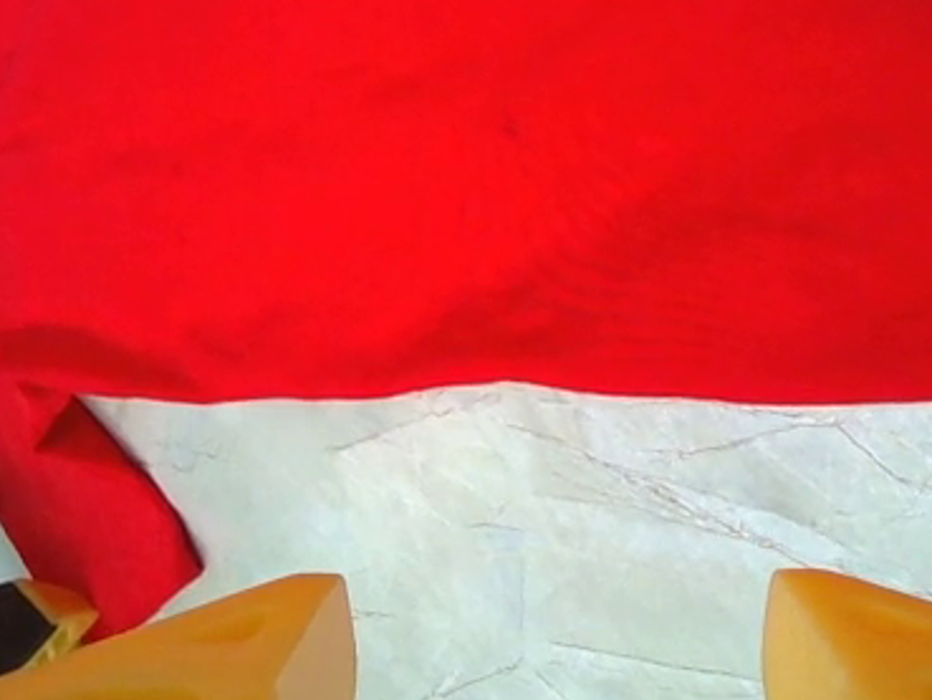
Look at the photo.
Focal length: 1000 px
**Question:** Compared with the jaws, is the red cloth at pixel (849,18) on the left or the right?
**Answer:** I'd say right.

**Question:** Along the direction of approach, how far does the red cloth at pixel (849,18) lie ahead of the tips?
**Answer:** 0.078 metres or so.

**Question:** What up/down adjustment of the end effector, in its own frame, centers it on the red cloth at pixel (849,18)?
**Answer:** Move the gripper 0.038 metres up.

